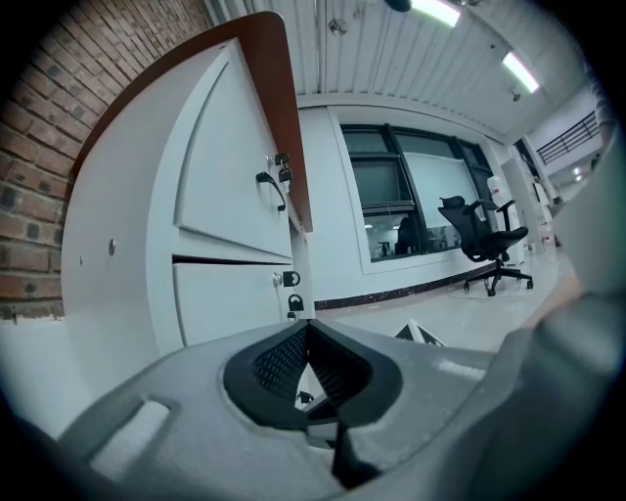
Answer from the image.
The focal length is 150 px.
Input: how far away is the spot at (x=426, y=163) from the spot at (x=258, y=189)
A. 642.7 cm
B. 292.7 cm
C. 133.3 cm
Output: B
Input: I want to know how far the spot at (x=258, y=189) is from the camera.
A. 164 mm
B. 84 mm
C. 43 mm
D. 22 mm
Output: A
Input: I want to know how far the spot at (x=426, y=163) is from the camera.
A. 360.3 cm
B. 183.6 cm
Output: B
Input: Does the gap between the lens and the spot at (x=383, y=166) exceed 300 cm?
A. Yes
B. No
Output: B
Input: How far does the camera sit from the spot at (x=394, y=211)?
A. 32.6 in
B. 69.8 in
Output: B
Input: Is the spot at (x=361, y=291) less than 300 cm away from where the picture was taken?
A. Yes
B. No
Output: A
